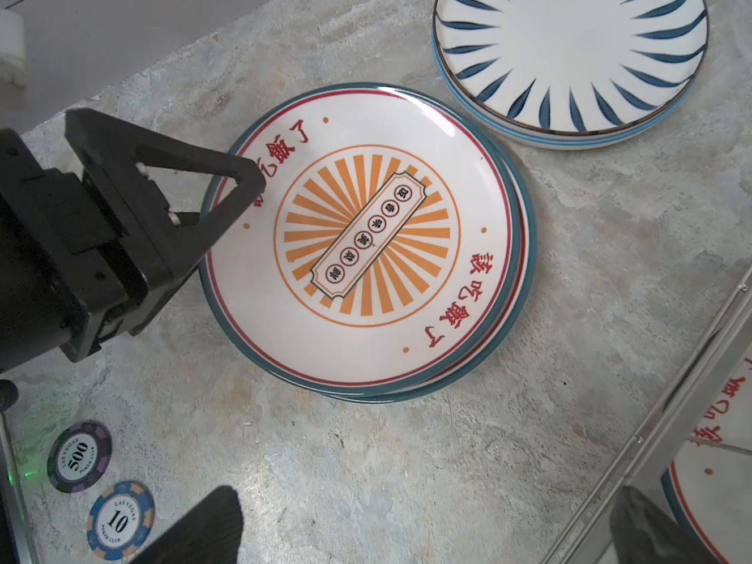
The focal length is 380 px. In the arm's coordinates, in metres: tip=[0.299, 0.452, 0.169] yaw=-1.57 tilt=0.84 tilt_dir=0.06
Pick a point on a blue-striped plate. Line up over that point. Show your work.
Blue-striped plate: pixel (569, 18)
Spot straight below the gripper: (427, 474)
Offset right in the image ≈ 0.119 m
Offset up in the image ≈ 0.313 m
Image right, in the arm's axes = (cos(yaw), sin(yaw)) = (cos(-1.57), sin(-1.57)) = (0.001, -1.000)
Image up, in the arm's axes = (-sin(yaw), cos(yaw)) = (1.000, 0.001)
Move = offset right · image right + offset up · image up = 0.119 · (0.001, -1.000) + 0.313 · (1.000, 0.001) = (0.313, -0.119) m
Target = tip + move = (0.299, 0.452) + (0.313, -0.119) = (0.612, 0.333) m
Distance to move = √(0.313² + (-0.119)²) = 0.335 m
Lined up already (within 0.02 m)? 0.335 ≥ 0.02, so no
